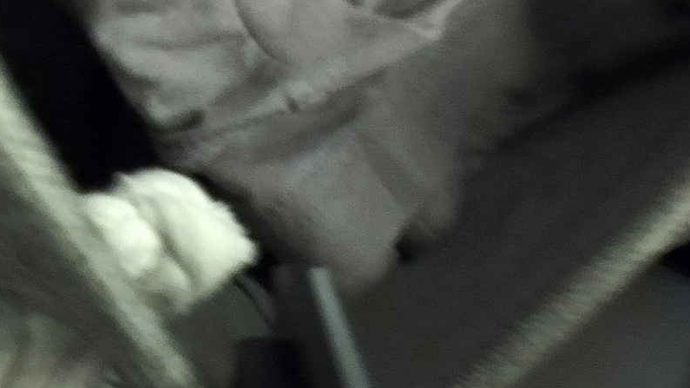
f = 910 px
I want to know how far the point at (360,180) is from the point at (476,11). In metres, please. About 0.057 m, straight-line.
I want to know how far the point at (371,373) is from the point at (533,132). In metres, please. About 0.095 m, straight-line.
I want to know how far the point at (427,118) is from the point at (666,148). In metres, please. About 0.055 m, straight-line.
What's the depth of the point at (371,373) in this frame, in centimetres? Depth: 19.8 cm.
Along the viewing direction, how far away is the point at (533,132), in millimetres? The depth is 265 mm.
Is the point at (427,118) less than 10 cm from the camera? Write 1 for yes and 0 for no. 0
